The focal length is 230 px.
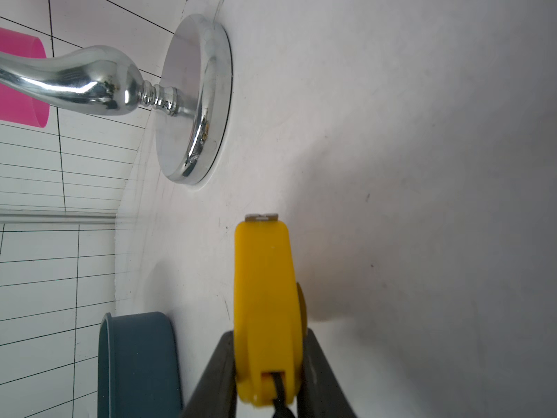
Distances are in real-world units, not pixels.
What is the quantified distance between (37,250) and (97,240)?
0.495 ft

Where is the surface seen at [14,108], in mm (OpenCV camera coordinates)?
(-259, -92, 215)

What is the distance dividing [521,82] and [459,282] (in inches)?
2.16

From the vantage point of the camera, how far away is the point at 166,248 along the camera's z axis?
0.307 meters

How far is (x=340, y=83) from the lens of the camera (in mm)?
111

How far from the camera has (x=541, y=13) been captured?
65 mm

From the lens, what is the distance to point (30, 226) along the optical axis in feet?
2.208

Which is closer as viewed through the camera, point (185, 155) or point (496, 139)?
point (496, 139)

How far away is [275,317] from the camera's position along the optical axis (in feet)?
0.232

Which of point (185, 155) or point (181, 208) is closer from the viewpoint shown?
point (185, 155)

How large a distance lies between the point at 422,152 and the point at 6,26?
1.558 ft

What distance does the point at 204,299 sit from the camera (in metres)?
0.213

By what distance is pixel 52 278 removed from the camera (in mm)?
661

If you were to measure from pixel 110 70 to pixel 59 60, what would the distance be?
0.114 feet

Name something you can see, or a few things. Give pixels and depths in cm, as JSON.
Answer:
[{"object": "box wall", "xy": [137, 362], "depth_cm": 22.2}, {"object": "yellow tape measure", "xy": [264, 289], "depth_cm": 7.4}]

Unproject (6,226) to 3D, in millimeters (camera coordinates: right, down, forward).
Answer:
(-799, 48, 640)

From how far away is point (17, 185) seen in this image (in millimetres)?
549

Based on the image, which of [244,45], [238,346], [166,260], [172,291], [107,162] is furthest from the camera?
[107,162]
